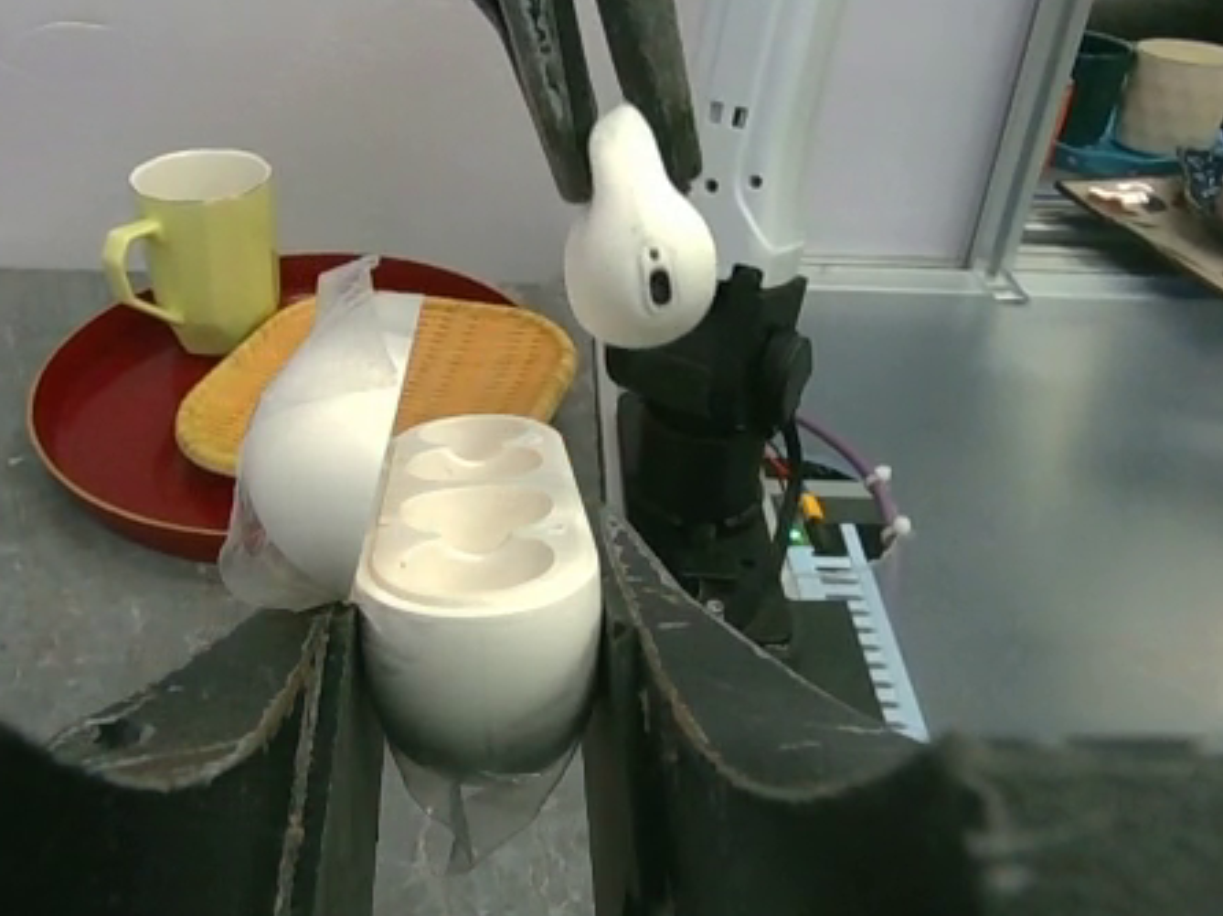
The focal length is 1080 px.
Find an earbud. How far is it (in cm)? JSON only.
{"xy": [640, 253], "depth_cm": 9.6}
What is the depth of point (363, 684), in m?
0.087
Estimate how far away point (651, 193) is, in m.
0.097
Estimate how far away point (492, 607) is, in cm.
10.1
